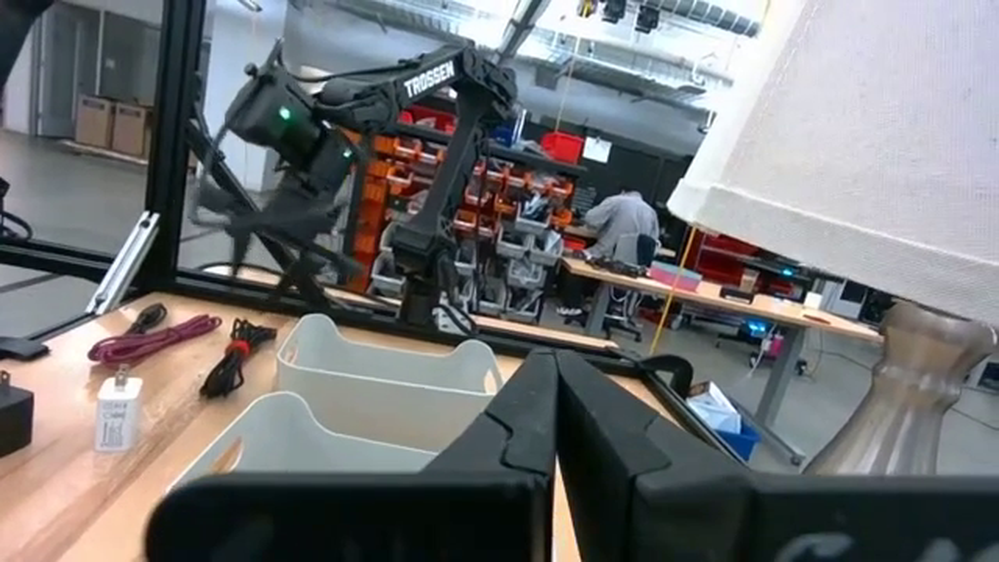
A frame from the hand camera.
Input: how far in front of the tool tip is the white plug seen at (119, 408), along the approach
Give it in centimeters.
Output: approximately 21.8 cm
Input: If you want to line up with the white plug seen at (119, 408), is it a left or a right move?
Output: left
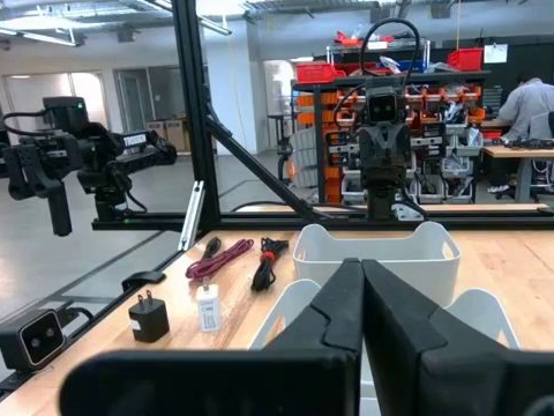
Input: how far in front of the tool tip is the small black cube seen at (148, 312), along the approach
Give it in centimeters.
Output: approximately 25.4 cm
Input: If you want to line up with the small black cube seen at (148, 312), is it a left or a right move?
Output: left
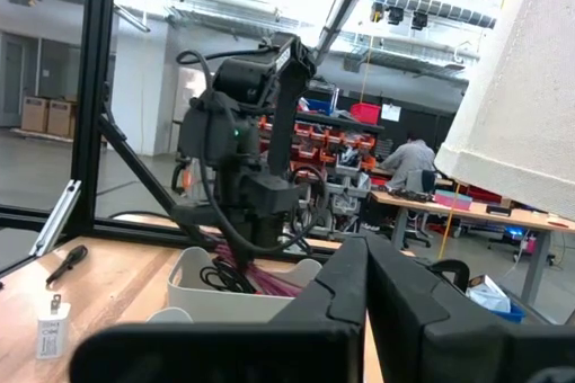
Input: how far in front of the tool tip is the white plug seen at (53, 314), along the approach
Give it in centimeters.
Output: approximately 20.6 cm
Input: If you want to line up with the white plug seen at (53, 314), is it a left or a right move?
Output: left
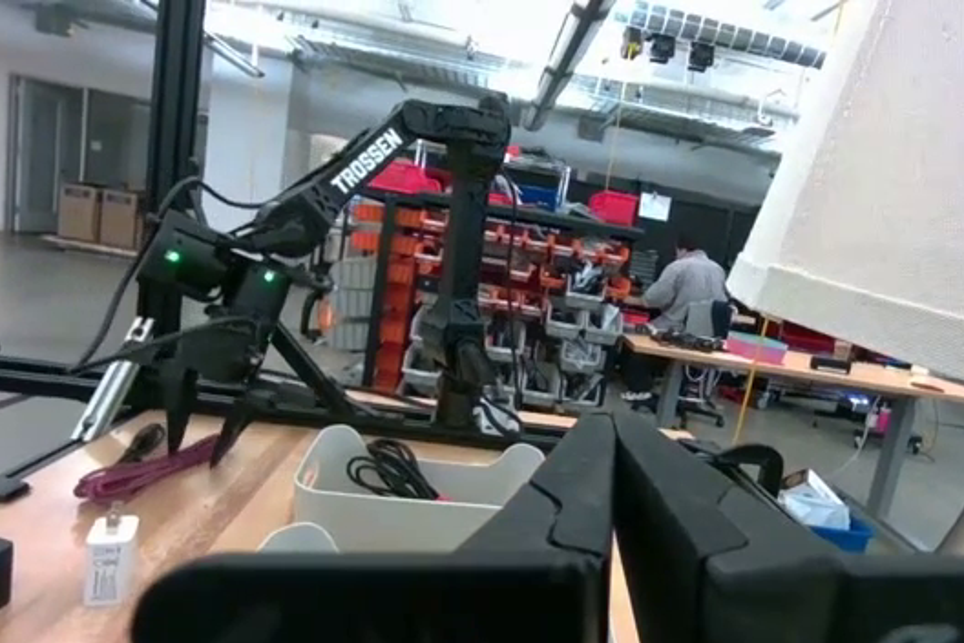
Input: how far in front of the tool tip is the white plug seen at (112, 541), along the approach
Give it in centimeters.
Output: approximately 20.4 cm
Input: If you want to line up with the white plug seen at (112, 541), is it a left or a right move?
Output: left
